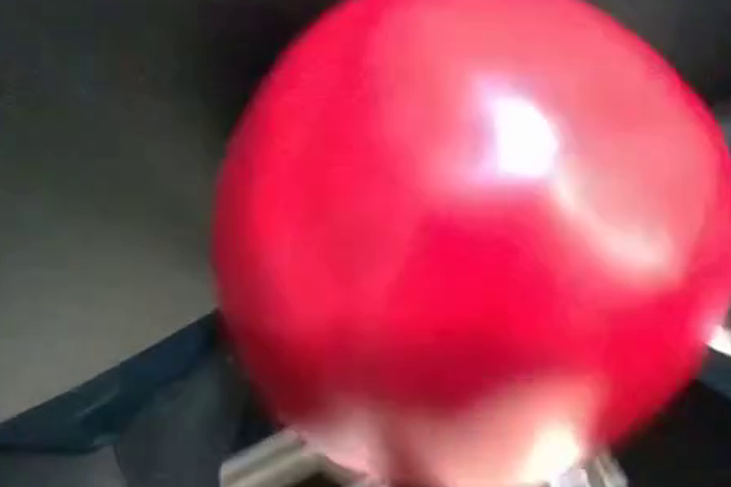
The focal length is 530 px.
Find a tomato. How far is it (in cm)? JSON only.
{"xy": [476, 228], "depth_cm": 6.4}
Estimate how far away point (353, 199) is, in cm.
6.8
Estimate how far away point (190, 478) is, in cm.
7.6
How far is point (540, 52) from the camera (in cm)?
6.7
